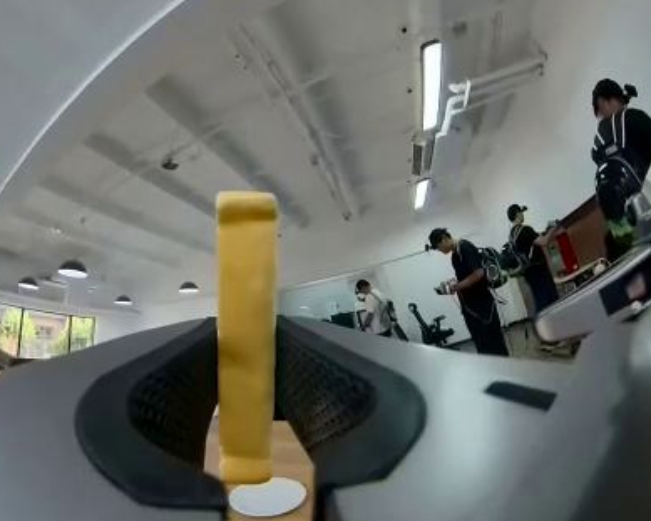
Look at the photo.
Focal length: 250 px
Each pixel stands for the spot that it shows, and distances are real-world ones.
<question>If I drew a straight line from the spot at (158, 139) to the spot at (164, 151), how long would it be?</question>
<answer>Approx. 0.234 metres.</answer>
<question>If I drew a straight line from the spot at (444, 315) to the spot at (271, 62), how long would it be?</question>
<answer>Approx. 5.249 metres.</answer>
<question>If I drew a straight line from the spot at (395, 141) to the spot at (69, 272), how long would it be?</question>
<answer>Approx. 5.800 metres.</answer>
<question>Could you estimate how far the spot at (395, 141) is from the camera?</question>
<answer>Approx. 3.866 metres.</answer>
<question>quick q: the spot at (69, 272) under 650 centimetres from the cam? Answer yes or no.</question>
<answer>Yes.</answer>
